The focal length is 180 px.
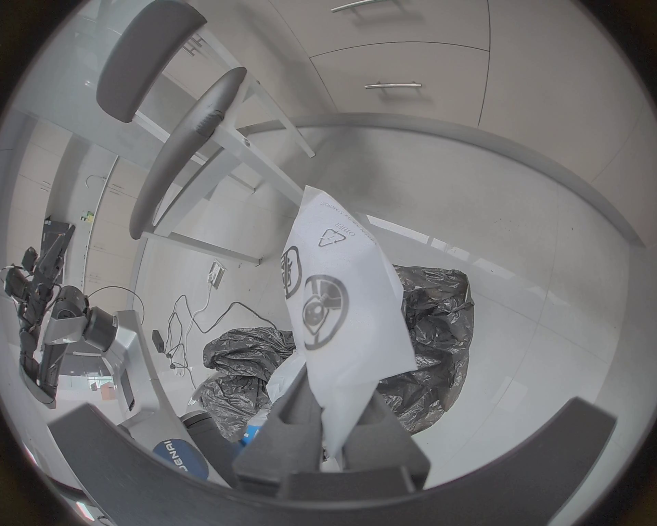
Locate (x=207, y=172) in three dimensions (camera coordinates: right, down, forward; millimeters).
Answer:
(-198, -150, 239)

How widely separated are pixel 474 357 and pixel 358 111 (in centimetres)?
78.5

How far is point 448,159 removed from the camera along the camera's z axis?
17.19 inches

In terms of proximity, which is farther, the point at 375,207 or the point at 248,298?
the point at 248,298

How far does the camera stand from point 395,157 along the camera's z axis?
0.51 meters

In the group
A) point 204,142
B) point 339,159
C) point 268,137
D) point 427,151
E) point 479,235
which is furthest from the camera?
point 268,137

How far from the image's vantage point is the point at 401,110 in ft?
1.27

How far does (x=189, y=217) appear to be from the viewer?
109.0cm

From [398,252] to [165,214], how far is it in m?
0.56

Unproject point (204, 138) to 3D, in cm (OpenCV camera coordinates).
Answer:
(-15.6, -15.8, 16.8)

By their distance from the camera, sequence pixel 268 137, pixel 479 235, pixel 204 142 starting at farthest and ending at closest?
1. pixel 268 137
2. pixel 479 235
3. pixel 204 142

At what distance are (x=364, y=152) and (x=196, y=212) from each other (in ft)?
3.77

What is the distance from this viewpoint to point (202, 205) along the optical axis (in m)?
1.02

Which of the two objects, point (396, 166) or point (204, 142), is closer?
point (204, 142)

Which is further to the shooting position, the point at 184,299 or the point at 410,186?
the point at 184,299

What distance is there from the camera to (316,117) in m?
0.64

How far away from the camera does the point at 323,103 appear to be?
0.49 metres

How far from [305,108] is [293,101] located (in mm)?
54

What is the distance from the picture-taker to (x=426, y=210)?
0.45 m

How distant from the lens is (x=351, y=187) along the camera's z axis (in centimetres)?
56.0

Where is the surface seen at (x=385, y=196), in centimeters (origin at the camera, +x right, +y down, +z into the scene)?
(17.8, -20.3, 50.5)

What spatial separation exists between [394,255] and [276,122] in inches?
35.59

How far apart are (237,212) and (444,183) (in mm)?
861
